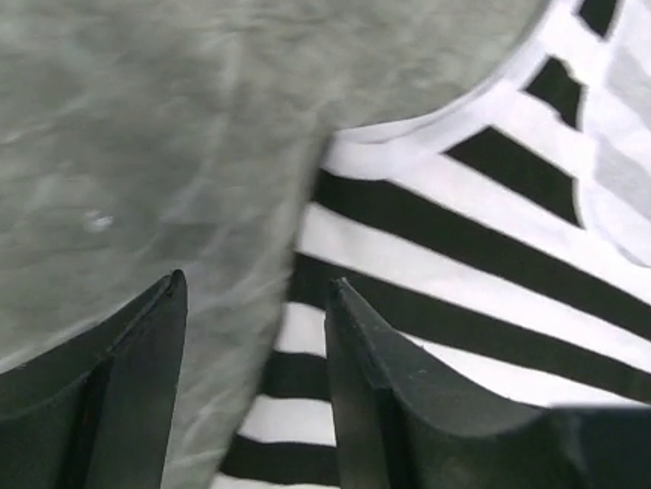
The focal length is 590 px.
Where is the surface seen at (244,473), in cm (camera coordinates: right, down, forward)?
(-3.3, 9.3, 24.2)

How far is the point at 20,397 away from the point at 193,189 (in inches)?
5.01

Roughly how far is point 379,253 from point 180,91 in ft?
0.343

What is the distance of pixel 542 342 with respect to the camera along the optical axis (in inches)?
12.56

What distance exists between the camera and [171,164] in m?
0.187

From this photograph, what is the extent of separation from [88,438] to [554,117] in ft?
0.821

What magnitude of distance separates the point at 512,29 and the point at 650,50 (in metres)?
0.093

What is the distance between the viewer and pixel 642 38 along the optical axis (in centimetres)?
28.6

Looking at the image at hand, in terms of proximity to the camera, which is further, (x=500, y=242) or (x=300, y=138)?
(x=500, y=242)

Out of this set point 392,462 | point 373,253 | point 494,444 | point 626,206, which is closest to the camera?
point 494,444

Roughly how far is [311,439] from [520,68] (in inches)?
7.06

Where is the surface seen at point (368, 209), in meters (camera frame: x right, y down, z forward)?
(0.016, -0.014, 0.233)

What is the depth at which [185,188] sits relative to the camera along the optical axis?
0.629 ft

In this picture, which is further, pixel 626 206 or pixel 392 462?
pixel 626 206

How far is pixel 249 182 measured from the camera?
0.203 metres

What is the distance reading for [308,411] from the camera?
0.249 meters

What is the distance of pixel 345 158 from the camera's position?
0.220 metres

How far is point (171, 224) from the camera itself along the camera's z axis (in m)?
0.193

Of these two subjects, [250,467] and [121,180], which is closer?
[121,180]

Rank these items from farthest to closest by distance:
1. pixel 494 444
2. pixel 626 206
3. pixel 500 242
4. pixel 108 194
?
pixel 626 206 → pixel 500 242 → pixel 108 194 → pixel 494 444

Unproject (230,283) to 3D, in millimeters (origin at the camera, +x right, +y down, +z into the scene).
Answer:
(-34, 14, 212)

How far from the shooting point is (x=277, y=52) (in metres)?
0.194

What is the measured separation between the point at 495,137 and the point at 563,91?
0.141ft
